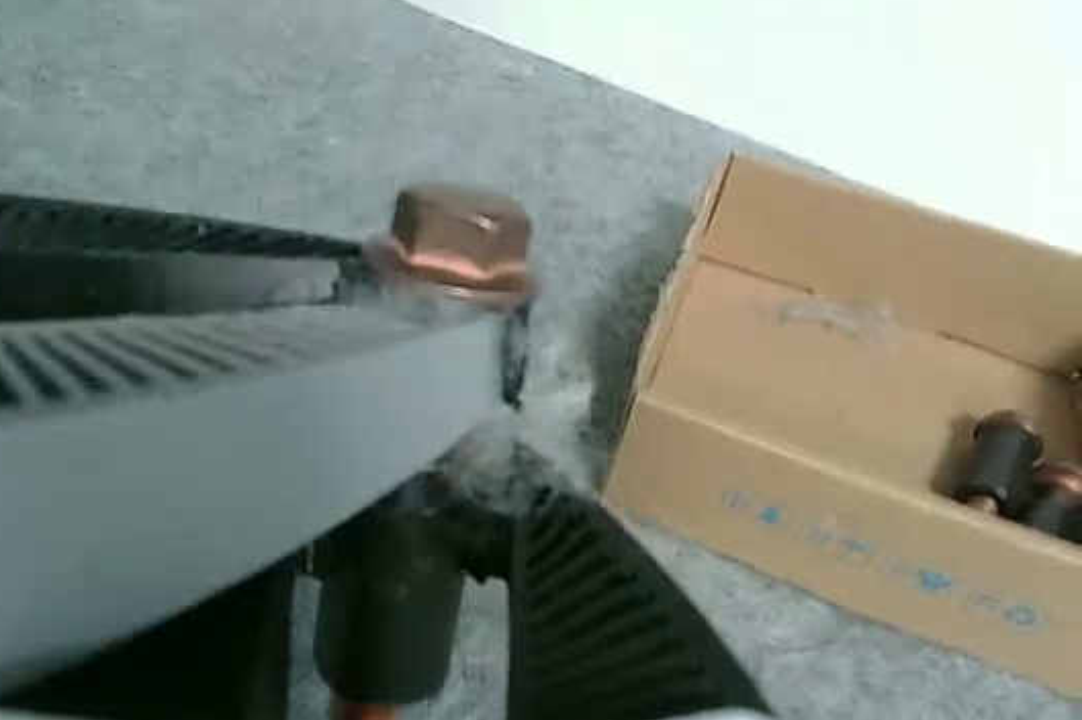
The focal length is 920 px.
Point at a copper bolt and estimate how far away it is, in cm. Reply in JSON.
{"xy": [457, 238], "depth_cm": 11.8}
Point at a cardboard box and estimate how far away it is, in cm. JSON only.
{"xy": [839, 328], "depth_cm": 37.4}
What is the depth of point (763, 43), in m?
0.48
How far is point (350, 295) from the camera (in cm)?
12.4
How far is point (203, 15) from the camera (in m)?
0.56
